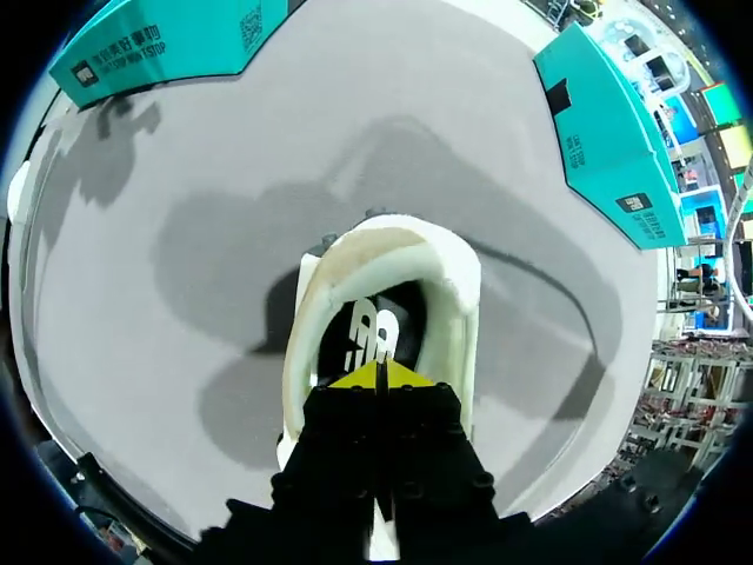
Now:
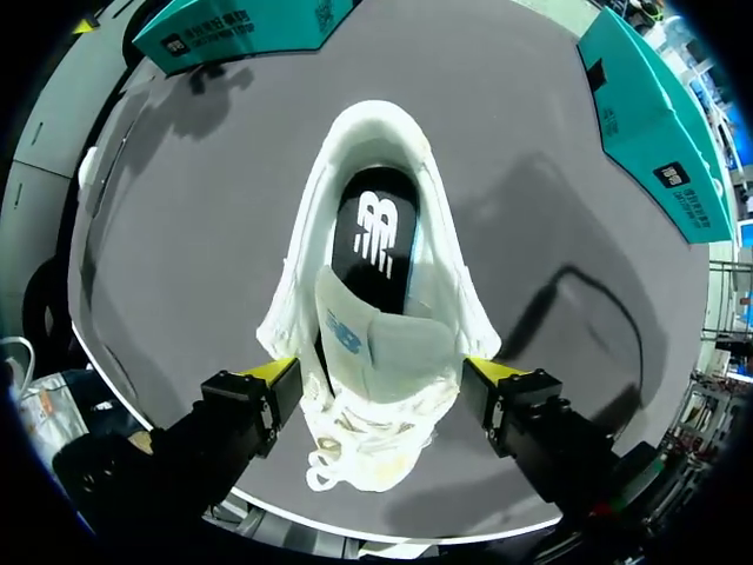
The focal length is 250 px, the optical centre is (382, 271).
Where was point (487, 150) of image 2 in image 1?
[453, 207]
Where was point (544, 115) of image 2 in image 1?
[509, 151]
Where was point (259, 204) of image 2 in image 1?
[185, 305]
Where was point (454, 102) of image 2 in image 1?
[413, 145]
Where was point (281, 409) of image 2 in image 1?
on the gripper
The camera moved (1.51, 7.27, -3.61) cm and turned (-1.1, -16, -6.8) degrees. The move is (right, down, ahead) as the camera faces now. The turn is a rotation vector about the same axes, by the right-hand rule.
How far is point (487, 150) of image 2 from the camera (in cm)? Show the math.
Match in image 1: (453, 207)
Lens distortion: too large to triangulate
Estimated depth ≈ 21.1 cm
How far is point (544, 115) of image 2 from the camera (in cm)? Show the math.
Match in image 1: (509, 151)
Lens distortion: too large to triangulate
Estimated depth ≈ 20.9 cm
